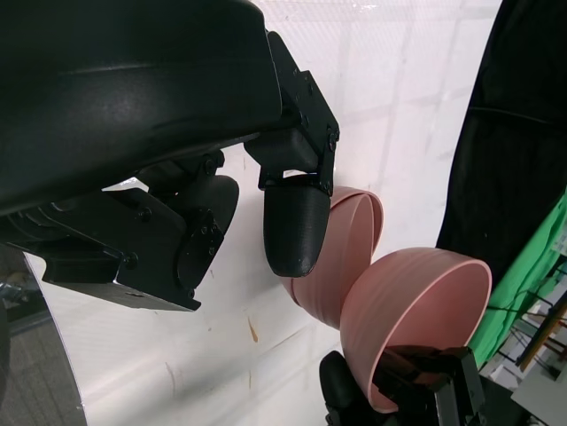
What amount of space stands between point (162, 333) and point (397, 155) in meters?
0.321

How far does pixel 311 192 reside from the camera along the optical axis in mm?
138

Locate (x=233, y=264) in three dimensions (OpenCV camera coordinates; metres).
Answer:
(-0.050, 0.048, 0.323)

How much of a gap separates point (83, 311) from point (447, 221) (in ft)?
2.939

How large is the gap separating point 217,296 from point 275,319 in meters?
0.106

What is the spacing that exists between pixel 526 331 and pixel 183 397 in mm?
1246

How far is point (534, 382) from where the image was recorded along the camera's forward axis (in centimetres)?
124.6

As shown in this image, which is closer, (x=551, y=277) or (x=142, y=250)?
(x=142, y=250)

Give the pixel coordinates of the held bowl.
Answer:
(416, 311)

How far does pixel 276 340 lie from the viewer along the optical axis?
16.93 inches

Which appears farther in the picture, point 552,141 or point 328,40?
point 552,141

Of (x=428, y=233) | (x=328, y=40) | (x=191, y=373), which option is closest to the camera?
(x=328, y=40)

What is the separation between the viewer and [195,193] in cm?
12.1

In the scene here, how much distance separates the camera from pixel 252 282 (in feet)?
1.153

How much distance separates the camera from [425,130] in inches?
17.38

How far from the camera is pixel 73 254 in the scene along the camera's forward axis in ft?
0.287

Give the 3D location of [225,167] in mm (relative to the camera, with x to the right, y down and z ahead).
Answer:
(-48, -35, 268)

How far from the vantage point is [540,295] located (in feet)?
3.607
